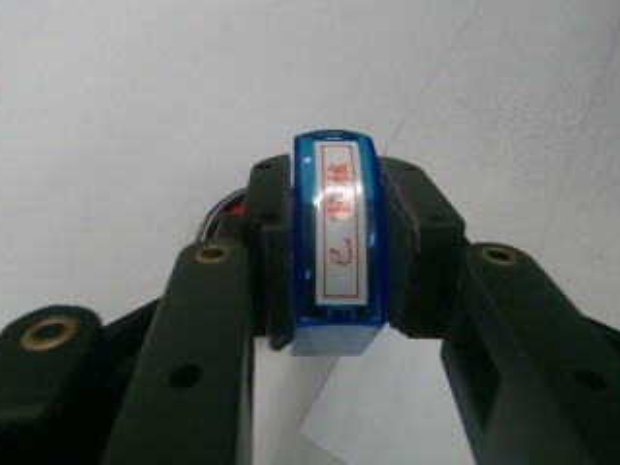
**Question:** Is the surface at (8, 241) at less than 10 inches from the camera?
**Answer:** yes

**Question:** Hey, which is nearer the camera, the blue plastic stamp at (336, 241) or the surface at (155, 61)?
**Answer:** I'd say the blue plastic stamp at (336, 241).

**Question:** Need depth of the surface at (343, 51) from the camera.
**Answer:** Looks like 10.1 inches.

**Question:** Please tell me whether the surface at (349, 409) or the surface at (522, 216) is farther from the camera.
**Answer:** The surface at (522, 216) is further away.

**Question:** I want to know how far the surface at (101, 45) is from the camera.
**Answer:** Approximately 9.4 inches.

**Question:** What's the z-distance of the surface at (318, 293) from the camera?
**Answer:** Maybe 3.4 inches.

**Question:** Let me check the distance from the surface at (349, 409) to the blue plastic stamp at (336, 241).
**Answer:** It comes to 4.3 inches.

